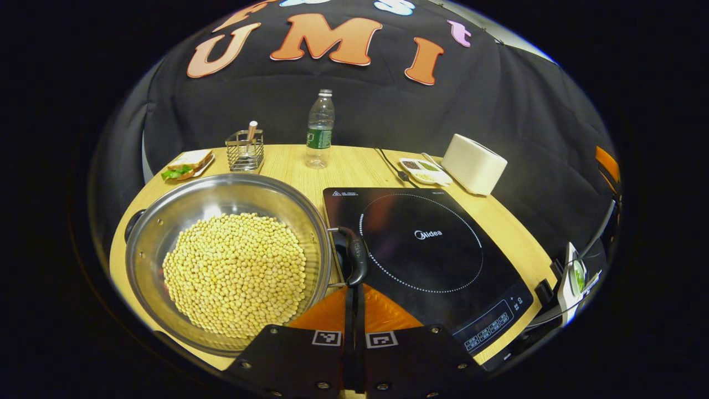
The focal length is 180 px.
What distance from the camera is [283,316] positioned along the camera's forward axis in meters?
0.133

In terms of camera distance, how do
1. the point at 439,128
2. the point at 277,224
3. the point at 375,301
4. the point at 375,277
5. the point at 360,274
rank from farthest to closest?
1. the point at 439,128
2. the point at 277,224
3. the point at 375,277
4. the point at 360,274
5. the point at 375,301

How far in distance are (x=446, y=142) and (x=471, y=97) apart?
0.362m

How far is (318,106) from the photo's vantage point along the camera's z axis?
360 mm

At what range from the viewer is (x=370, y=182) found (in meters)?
0.461

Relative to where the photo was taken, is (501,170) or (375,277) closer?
(375,277)

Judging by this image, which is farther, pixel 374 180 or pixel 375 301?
pixel 374 180

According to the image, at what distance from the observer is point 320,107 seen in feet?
1.184

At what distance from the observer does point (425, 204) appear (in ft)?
0.972

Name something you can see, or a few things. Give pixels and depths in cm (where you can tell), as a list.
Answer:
- toaster (473,163): 48.4 cm
- water bottle (320,130)
- wire basket (245,149)
- black induction cooktop (426,249): 20.7 cm
- sandwich (188,163)
- steel pot (167,221)

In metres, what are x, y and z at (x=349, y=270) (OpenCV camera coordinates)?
(-0.005, 0.077, 0.168)

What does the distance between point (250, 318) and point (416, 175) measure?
1.712 feet

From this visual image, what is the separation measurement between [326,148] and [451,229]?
36.0 centimetres

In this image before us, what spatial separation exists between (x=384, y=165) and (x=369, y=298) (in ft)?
1.712

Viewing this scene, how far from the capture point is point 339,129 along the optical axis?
2.199 feet

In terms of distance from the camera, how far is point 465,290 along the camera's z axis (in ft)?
0.515

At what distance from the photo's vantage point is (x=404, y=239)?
21.8 centimetres

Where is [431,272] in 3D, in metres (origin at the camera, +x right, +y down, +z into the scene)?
(0.090, 0.092, 0.178)
